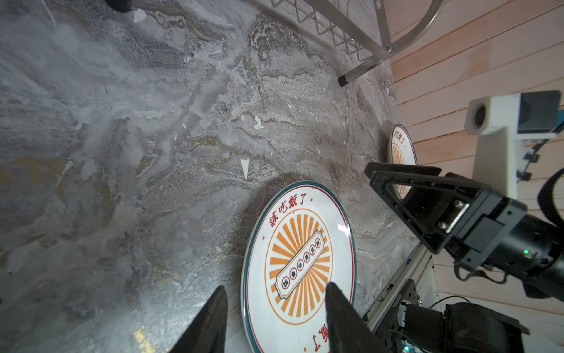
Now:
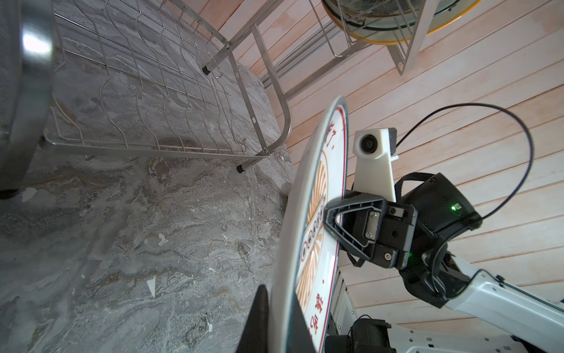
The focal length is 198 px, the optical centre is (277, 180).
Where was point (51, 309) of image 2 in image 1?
[156, 144]
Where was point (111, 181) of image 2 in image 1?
[214, 37]
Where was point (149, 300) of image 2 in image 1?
[241, 180]
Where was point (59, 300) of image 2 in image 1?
[163, 139]
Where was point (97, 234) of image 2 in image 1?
[199, 88]
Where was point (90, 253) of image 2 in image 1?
[191, 105]
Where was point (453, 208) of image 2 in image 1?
moved
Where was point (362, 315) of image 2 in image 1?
[446, 301]
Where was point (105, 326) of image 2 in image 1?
[201, 185]
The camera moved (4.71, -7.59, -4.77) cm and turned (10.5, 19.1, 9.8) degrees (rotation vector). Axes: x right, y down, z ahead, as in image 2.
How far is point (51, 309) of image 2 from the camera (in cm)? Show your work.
Same point in image 1: (156, 144)
Lens distortion: small, but non-square pixels can throw off triangulation
Depth by eye ≈ 15.3 cm
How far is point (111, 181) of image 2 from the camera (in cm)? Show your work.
Same point in image 1: (214, 37)
Lens distortion: small, but non-square pixels can throw off triangulation
Depth by eye ≈ 21.7 cm
